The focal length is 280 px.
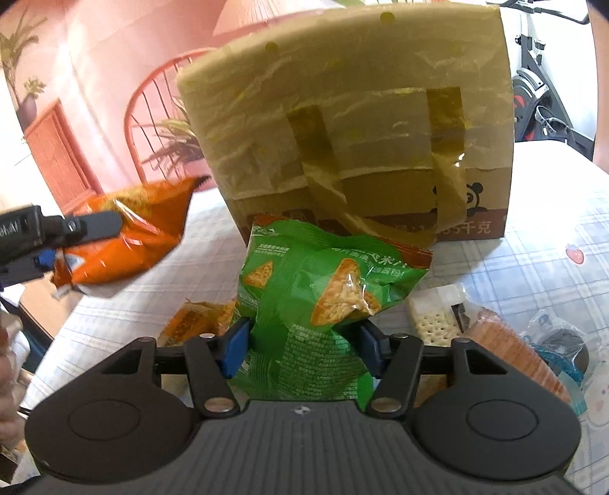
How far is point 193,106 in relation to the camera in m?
0.227

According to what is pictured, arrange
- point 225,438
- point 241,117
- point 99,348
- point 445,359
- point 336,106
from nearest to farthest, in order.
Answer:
point 225,438
point 445,359
point 336,106
point 241,117
point 99,348

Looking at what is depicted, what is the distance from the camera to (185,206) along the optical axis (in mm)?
184

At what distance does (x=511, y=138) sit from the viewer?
0.169 meters

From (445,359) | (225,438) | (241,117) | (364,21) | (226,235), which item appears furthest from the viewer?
(226,235)

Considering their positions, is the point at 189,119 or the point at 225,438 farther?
the point at 189,119

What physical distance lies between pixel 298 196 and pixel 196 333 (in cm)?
15.3

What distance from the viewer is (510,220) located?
0.246 m

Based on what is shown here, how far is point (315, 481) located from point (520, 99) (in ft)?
5.088

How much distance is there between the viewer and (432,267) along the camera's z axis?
0.235m

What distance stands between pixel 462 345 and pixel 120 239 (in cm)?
18.9

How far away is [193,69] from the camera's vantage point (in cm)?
20.2

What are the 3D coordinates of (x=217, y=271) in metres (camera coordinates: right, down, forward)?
(-0.099, 0.022, 0.327)

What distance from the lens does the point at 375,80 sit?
0.175 meters

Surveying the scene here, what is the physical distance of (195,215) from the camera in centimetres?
48.6

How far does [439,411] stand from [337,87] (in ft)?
0.684

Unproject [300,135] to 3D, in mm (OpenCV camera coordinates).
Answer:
(-1, -96, 221)

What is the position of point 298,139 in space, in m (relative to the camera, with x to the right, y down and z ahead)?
(-0.002, -0.093, 0.224)

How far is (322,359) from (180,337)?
156 mm

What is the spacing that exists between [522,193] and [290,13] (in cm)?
53.8

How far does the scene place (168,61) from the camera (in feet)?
1.507

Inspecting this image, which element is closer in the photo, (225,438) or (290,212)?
(225,438)

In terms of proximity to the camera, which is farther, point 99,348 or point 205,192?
point 205,192
